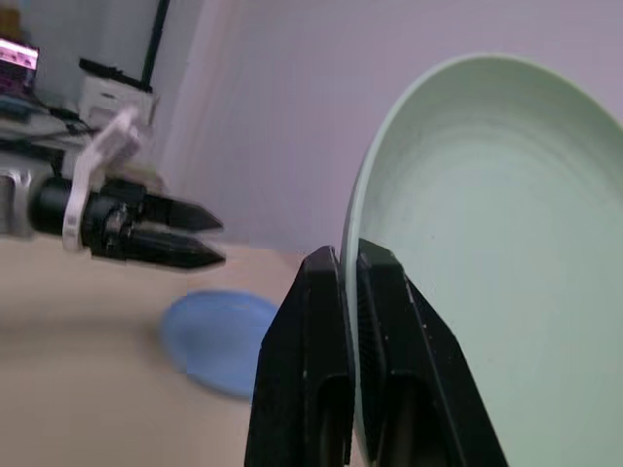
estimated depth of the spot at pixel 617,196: 6.3 in
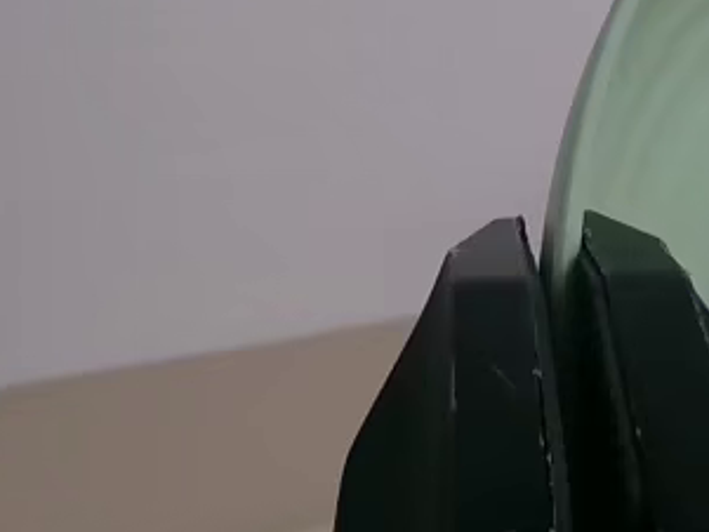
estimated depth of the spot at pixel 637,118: 4.6 in
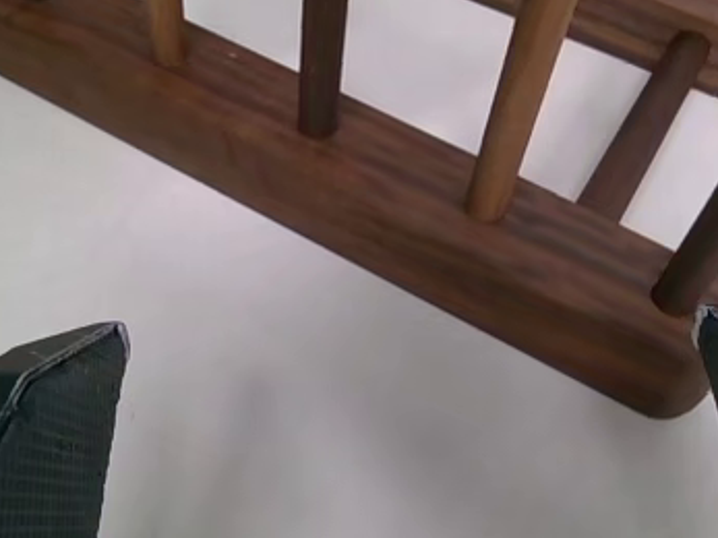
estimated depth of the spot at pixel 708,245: 5.0 in
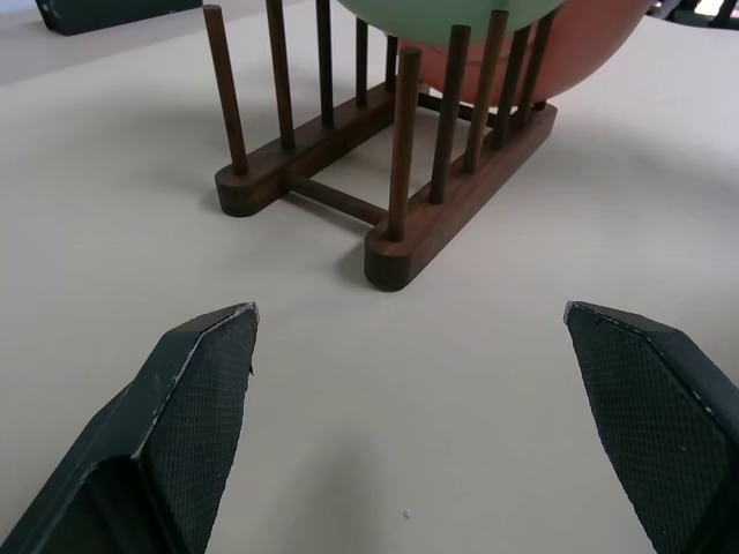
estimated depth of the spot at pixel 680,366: 2.6 in
